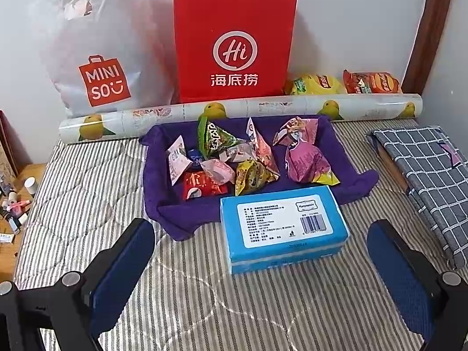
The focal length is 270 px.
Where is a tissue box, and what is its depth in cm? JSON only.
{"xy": [276, 228], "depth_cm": 32.3}
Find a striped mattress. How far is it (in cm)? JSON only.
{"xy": [308, 336], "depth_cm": 26.7}
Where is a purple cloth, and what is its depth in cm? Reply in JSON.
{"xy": [180, 216], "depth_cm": 35.2}
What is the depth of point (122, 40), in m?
0.397
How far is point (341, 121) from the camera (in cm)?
62.3
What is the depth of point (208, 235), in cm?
37.0
